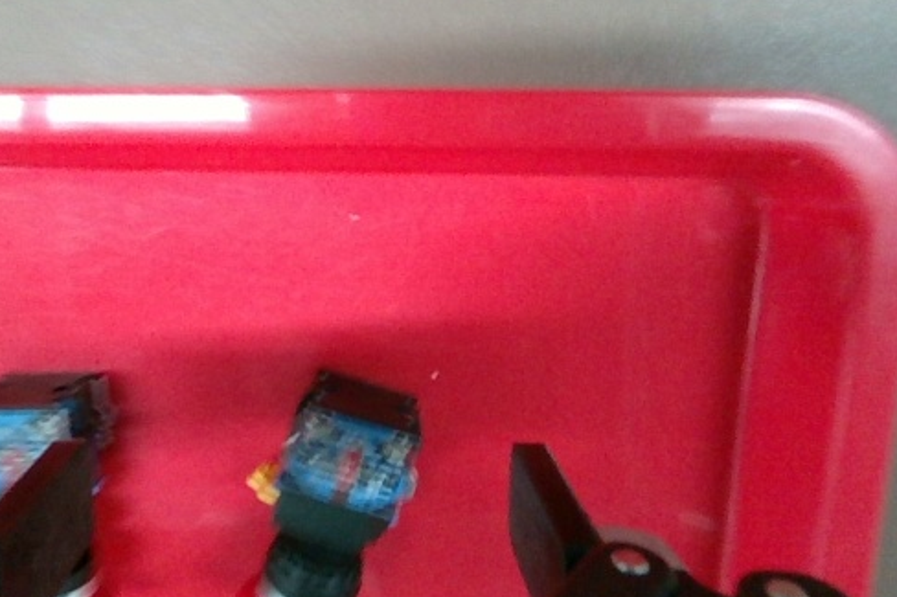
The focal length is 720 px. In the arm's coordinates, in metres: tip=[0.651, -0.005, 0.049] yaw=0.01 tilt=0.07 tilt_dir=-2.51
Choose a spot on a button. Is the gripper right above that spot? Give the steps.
Button: at (344, 458)
Where the gripper would land: (312, 439)
Gap right in the picture ≈ 0.008 m
Gap up in the picture ≈ -0.005 m
Picture right, in the arm's axes = (cos(yaw), sin(yaw)) = (cos(0.01), sin(0.01)) = (1.000, 0.010)
Picture up, in the arm's axes = (-sin(yaw), cos(yaw)) = (-0.010, 1.000)
Move = gap right * picture right + gap up * picture up = 0.008 * (1.000, 0.010) + (-0.005) * (-0.010, 1.000) = (0.008, -0.005) m
Target = tip + move = (0.651, -0.005) + (0.008, -0.005) = (0.659, -0.010) m
Length of the move = sqrt(0.008^2 + (-0.005)^2) = 0.009 m
Lined up (within 0.02 m)? 0.009 < 0.02, so yes
